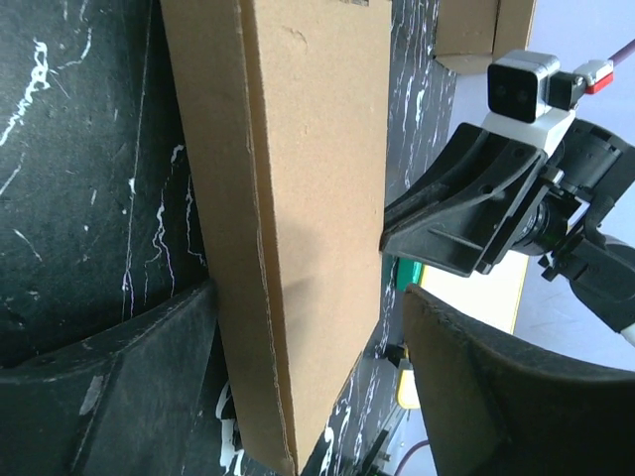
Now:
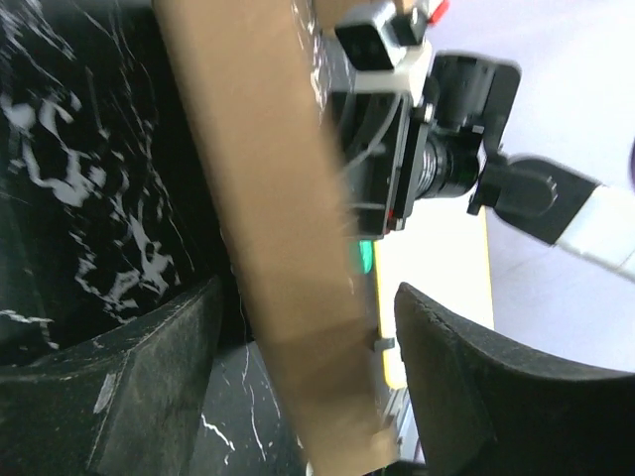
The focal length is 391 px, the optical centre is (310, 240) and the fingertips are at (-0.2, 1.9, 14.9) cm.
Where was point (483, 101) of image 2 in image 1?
[597, 177]
